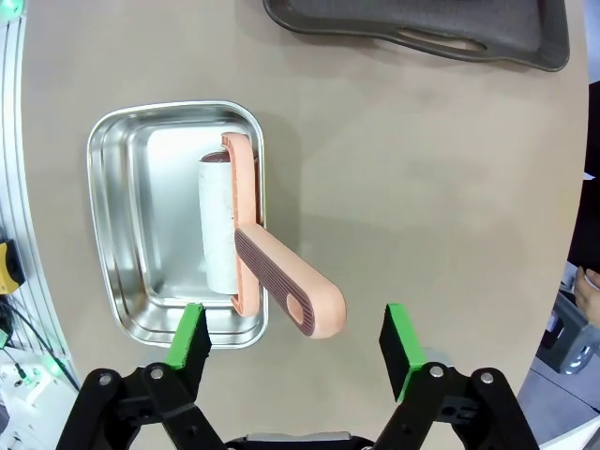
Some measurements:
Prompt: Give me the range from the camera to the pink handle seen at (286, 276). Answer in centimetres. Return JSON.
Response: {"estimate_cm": 14.6}

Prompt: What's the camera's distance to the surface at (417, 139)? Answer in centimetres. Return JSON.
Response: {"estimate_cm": 26.8}

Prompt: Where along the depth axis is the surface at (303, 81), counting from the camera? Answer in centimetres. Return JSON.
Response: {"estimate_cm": 24.9}

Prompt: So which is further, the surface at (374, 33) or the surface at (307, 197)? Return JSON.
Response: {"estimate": "surface at (307, 197)"}

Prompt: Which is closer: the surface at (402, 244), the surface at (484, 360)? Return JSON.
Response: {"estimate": "surface at (402, 244)"}

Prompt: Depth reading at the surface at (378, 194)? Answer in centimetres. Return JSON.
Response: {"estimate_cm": 28.1}

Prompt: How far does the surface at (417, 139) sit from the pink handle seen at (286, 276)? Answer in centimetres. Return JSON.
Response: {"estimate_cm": 18.7}

